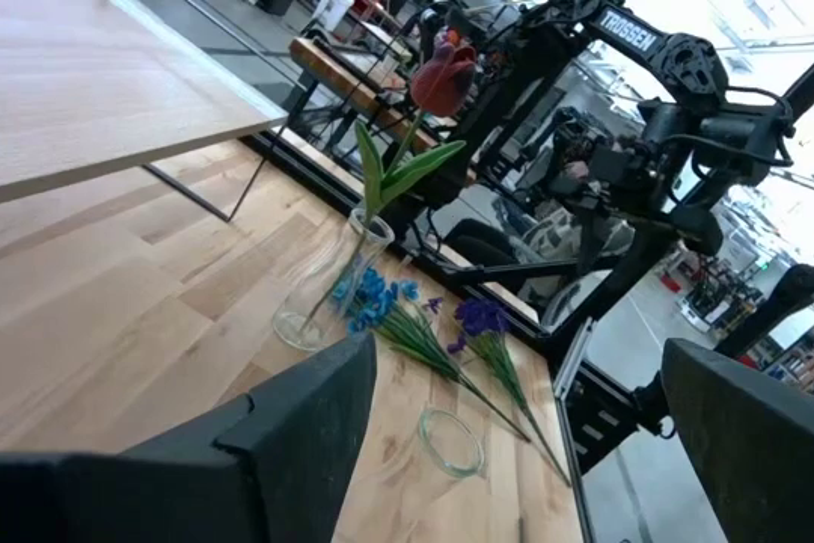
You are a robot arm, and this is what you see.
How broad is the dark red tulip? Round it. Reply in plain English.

The width across the dark red tulip works out to 0.03 metres.

